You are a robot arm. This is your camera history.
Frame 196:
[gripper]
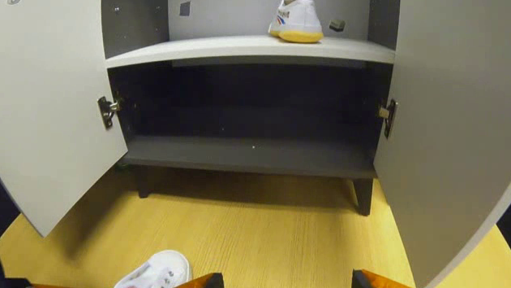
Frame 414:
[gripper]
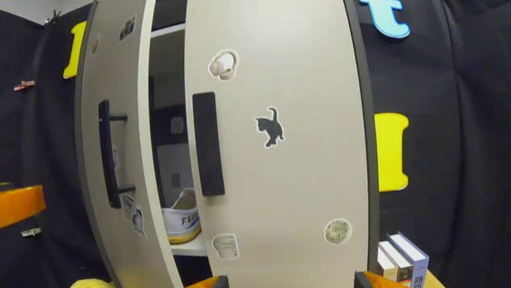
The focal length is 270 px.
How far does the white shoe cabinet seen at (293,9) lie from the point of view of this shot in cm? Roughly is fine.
35
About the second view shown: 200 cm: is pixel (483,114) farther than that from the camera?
no
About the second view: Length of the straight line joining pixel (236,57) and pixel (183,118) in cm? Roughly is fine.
40
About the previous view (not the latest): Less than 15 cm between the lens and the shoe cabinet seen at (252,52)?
no
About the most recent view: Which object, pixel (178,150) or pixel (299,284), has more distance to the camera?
pixel (178,150)
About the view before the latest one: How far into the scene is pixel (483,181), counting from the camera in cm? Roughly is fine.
12
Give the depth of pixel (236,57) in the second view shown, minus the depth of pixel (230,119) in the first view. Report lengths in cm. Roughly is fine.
-22
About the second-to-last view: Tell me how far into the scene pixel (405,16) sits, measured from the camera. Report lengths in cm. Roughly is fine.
24
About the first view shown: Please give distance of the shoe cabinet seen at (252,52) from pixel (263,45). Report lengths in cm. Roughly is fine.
2
